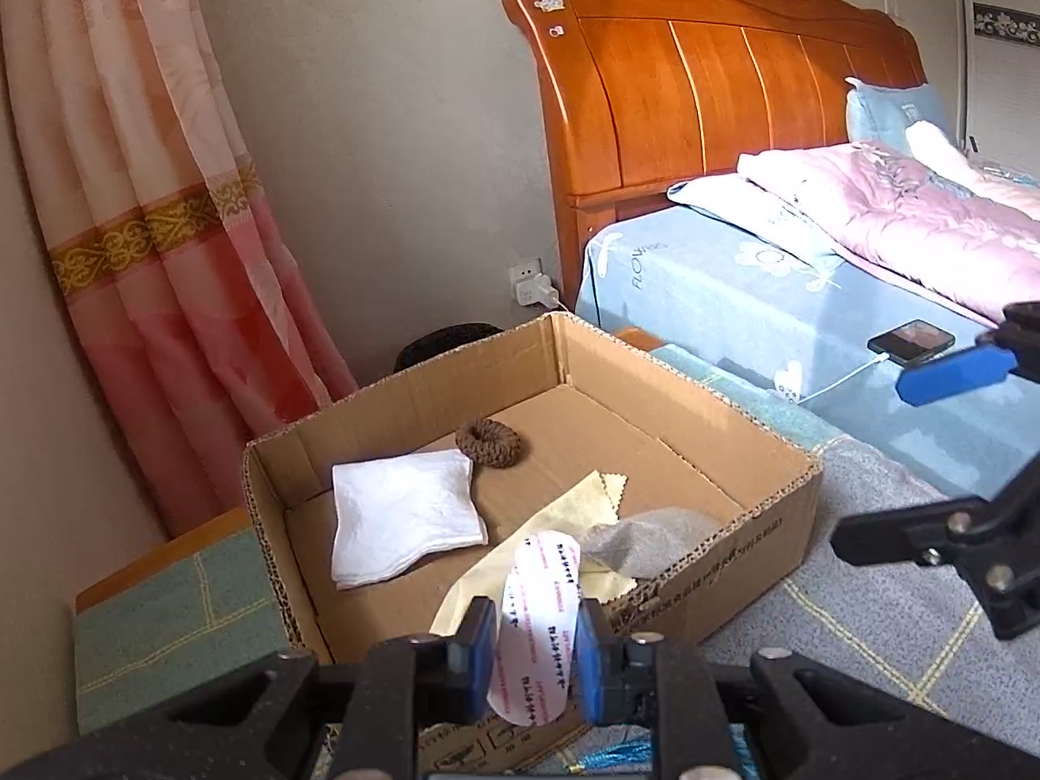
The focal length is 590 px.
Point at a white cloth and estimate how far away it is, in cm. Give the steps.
Pixel: (405, 509)
Endpoints: (336, 528), (470, 499)
Apparent span = √((470 − 336)² + (528 − 499)²) = 137 px
Actual span ≈ 8.5 cm
Depth = focal length × actual span ÷ apparent span = 590 × 8.5 ÷ 137 = 36.6 cm
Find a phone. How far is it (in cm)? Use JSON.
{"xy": [910, 345], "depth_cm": 68.3}
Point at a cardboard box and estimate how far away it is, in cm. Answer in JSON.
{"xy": [589, 402], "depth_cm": 43.8}
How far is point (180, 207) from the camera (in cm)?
57.1
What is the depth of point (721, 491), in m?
0.343
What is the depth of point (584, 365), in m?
0.430
